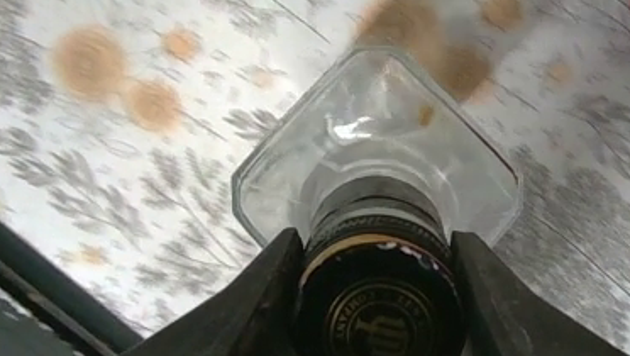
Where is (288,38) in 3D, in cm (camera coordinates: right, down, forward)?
(-1.3, -7.6, 39.9)

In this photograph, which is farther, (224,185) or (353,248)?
(224,185)

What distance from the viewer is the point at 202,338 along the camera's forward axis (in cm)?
9.2

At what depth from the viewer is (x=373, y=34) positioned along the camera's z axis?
0.392 m

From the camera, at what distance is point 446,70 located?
39.1 cm

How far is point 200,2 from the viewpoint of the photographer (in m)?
0.401

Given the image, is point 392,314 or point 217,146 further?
point 217,146

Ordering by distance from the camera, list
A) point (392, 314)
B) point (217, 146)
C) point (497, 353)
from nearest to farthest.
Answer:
point (497, 353), point (392, 314), point (217, 146)

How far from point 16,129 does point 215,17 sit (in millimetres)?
135

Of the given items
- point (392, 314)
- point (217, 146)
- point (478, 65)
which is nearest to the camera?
point (392, 314)

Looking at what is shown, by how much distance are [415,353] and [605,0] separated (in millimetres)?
311

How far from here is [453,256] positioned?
5.39 inches

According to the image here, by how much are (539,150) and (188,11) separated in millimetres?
206

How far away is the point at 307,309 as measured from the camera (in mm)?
122

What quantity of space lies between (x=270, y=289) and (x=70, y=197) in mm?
355

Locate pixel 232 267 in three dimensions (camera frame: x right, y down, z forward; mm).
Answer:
(-47, 52, 436)

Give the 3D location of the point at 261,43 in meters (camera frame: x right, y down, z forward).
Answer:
(-0.028, -0.074, 0.402)

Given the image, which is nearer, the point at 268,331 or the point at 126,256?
the point at 268,331

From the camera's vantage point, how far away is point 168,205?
43.2 centimetres

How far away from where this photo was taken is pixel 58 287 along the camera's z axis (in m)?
0.458

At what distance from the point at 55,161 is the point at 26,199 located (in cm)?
3.0

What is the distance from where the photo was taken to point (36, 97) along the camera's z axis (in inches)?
16.85

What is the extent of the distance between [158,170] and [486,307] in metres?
0.346
